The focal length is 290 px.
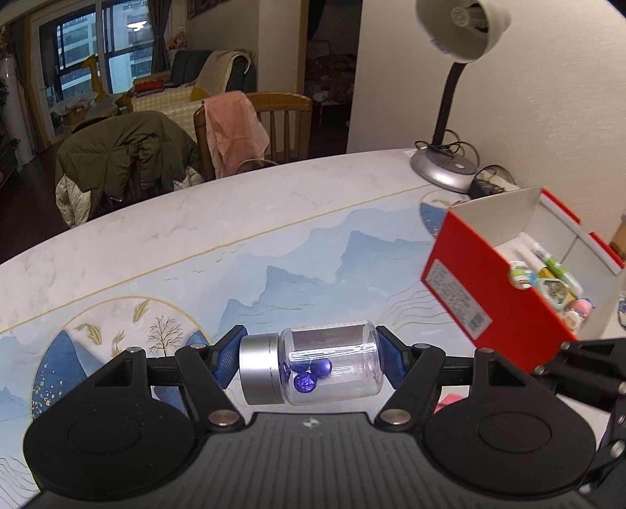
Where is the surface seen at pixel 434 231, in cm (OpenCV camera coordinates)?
(19.8, -4.7, 43.4)

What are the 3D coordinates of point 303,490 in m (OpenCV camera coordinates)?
(-0.001, 0.040, 0.040)

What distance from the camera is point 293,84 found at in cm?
183.8

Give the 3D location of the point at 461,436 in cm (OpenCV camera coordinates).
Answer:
(3.3, 3.9, 5.0)

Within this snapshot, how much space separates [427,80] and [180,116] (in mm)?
1371

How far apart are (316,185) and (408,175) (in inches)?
8.16

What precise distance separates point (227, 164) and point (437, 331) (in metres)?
0.938

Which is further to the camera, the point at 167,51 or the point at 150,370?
the point at 167,51

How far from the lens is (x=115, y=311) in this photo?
29.2cm

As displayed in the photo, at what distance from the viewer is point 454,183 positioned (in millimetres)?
532

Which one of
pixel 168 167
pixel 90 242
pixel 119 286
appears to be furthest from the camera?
pixel 168 167

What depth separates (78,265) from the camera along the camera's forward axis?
33.8 centimetres

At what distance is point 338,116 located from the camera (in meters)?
3.168

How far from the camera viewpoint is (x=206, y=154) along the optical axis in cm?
96.1

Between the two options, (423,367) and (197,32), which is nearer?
(423,367)

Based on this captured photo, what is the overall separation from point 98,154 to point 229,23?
1793 millimetres

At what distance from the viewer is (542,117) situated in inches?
18.97

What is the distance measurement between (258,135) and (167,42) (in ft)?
12.740

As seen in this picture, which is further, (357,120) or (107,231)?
(357,120)

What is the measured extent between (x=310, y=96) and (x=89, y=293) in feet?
10.882

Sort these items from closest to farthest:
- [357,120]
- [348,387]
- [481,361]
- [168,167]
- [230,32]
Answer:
[481,361] < [348,387] < [168,167] < [357,120] < [230,32]

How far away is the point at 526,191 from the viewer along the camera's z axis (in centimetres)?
35.3

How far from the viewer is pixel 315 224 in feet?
1.399
